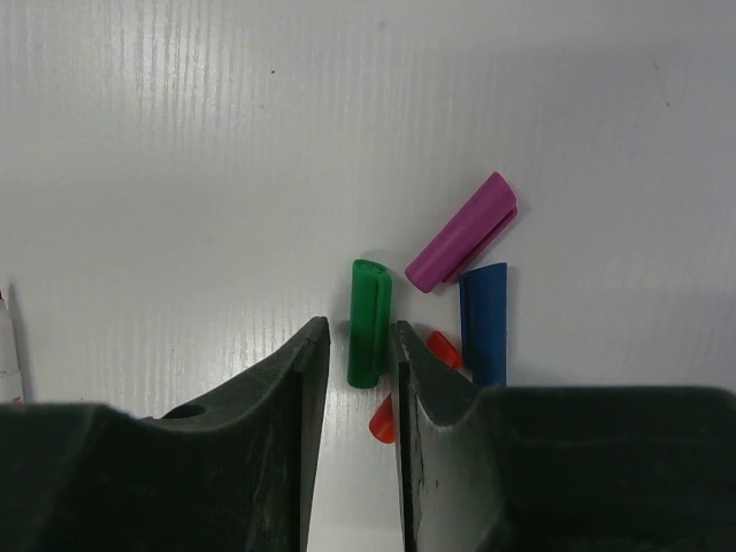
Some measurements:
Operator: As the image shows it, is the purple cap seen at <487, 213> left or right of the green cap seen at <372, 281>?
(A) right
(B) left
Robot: A
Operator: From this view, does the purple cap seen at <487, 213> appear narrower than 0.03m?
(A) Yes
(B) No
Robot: A
